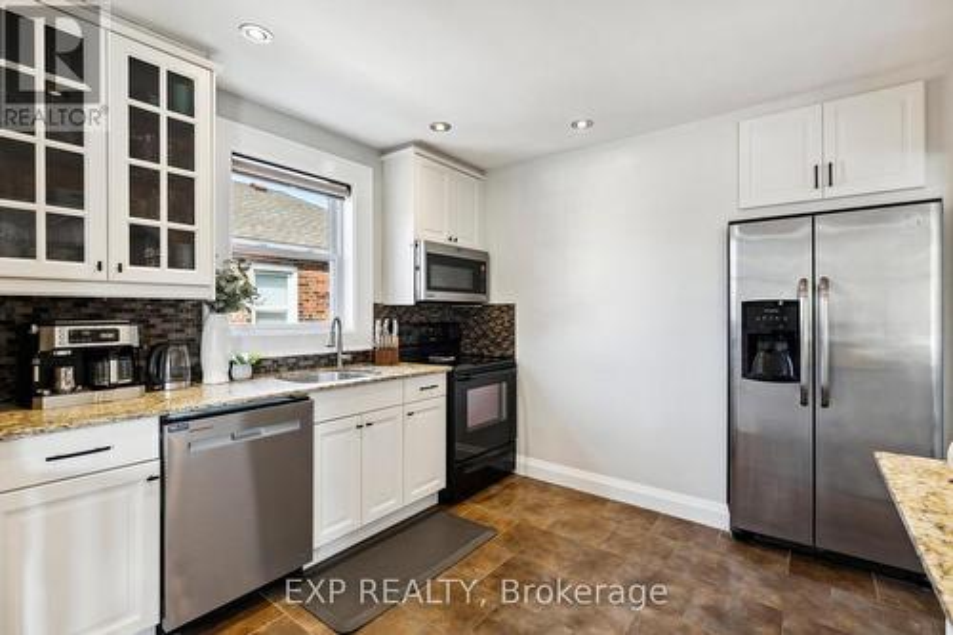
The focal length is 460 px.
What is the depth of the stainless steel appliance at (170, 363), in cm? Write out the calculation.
Endpoints: (169, 342), (169, 390)
Real size ~ 22.8 cm
Size in pixels = 390 - 342 = 48 px
Depth = focal length * real size / size in pixels = 460 * 22.8 / 48 = 218.5 cm
